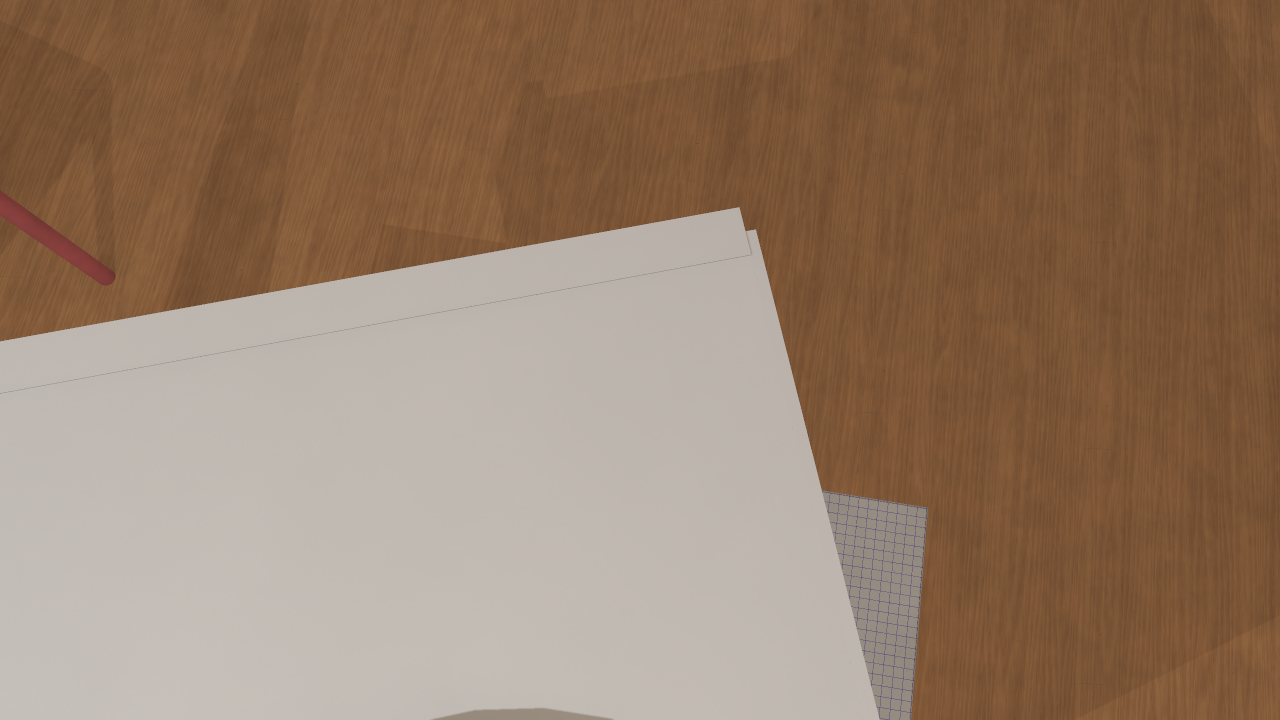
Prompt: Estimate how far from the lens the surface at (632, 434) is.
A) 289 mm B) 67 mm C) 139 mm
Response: A)

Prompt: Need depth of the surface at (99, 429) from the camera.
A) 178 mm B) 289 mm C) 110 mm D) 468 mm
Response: B)

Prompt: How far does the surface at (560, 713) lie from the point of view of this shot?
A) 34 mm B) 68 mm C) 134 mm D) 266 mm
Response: D)

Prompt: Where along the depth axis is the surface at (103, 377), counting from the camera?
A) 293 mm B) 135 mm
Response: A)

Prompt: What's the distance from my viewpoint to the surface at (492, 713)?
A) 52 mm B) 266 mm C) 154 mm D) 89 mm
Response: B)

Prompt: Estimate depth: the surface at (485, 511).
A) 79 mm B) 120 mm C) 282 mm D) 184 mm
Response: C)

